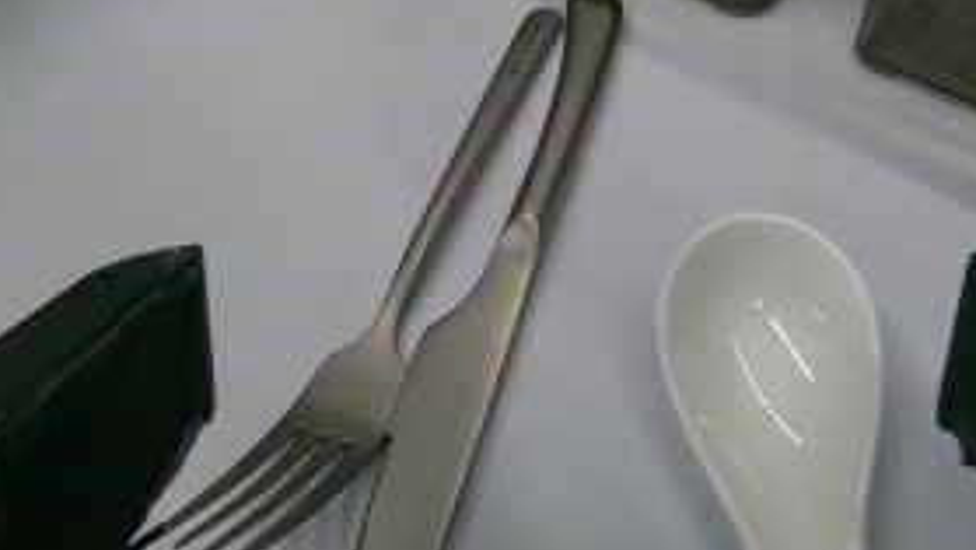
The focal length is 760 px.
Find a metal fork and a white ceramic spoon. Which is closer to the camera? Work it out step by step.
Metal fork: at (369, 376), depth ≈ 16.9 cm
White ceramic spoon: at (771, 355), depth ≈ 14.9 cm
Comparison: 14.9 < 16.9
Closer: white ceramic spoon
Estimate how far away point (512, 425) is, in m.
0.16
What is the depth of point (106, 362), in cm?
7.0
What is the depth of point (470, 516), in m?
0.15
